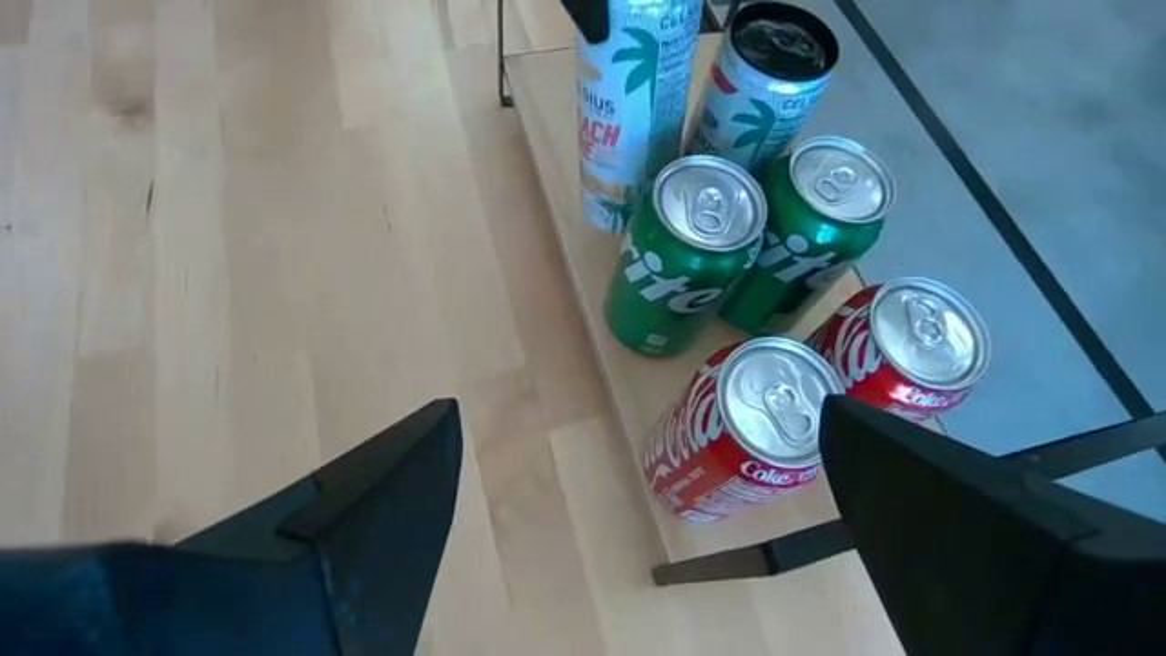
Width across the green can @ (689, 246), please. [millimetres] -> about 57 mm
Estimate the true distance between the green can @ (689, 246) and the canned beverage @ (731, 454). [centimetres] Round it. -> about 9 cm
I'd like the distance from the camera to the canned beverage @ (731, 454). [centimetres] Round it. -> about 23 cm
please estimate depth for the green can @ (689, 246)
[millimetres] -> about 267 mm
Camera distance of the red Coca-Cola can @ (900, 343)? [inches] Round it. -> about 10 in
